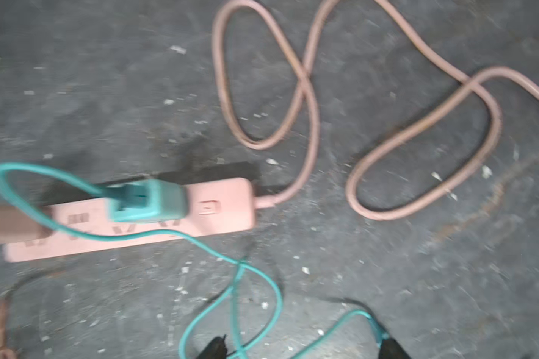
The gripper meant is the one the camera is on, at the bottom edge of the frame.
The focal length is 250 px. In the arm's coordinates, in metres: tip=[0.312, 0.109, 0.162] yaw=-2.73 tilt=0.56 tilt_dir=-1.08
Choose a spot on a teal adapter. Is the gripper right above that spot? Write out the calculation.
Teal adapter: at (146, 204)
Spot straight below the gripper: (316, 276)
Gap right in the image ~ -0.118 m
Gap up in the image ~ 0.058 m
Image right, in the arm's axes = (cos(yaw), sin(yaw)) = (cos(-2.73), sin(-2.73)) = (-0.916, -0.400)
Image up, in the arm's axes = (-sin(yaw), cos(yaw)) = (0.400, -0.916)
Move = gap right * image right + gap up * image up = -0.118 * (-0.916, -0.400) + 0.058 * (0.400, -0.916) = (0.131, -0.006) m
New position = tip + move = (0.312, 0.109) + (0.131, -0.006) = (0.443, 0.103) m
Distance to move = sqrt(0.131**2 + (-0.006)**2) = 0.131 m
Lined up (within 0.02 m)? 0.131 >= 0.02, so no
